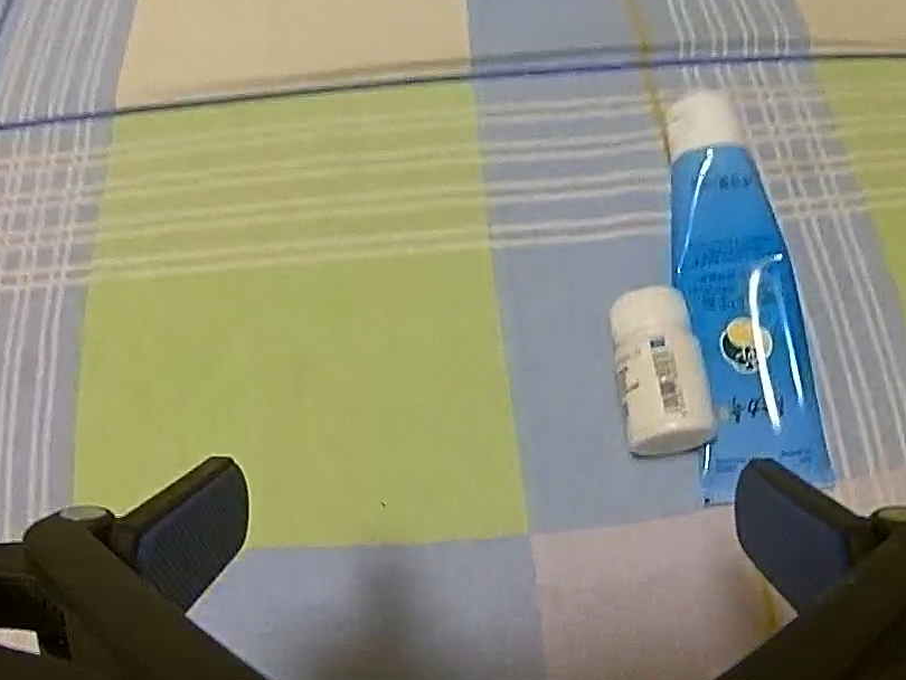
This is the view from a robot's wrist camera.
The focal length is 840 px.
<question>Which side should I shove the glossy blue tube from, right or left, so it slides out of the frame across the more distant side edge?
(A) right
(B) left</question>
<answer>A</answer>
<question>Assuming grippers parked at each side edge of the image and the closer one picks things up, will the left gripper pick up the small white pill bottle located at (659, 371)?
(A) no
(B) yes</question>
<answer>A</answer>
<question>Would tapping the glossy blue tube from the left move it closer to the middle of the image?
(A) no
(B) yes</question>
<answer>A</answer>
